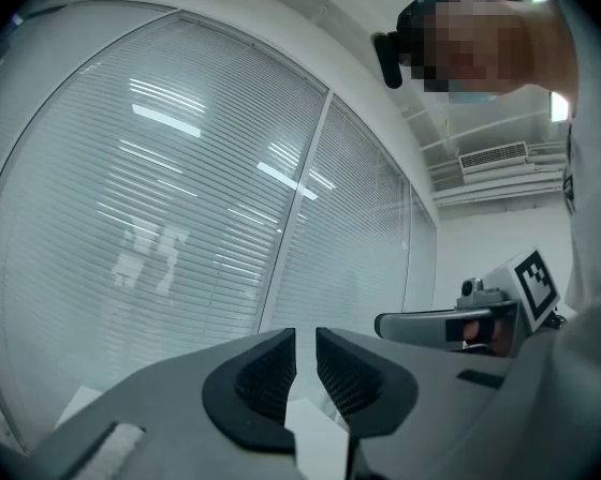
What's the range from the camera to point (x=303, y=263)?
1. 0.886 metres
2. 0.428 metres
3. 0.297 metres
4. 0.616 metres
4.
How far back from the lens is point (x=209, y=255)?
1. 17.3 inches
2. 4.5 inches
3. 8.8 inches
1.
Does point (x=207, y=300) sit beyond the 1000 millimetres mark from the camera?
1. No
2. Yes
1.
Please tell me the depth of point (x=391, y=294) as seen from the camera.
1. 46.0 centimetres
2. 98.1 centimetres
2.
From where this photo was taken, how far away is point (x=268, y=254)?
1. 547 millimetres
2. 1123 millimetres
1.
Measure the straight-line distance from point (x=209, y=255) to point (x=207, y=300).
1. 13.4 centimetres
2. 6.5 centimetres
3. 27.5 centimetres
1.
